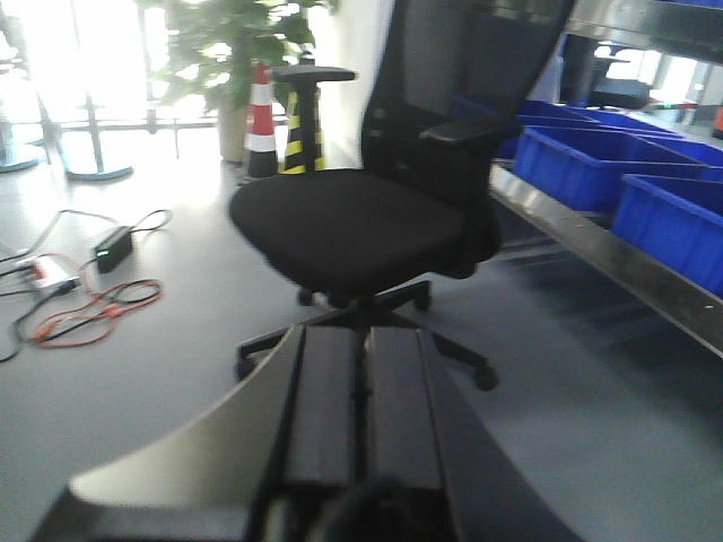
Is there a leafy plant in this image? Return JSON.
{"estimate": true}

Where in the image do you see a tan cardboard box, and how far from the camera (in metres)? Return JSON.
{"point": null, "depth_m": null}

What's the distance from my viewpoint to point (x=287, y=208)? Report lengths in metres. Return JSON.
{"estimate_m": 1.27}

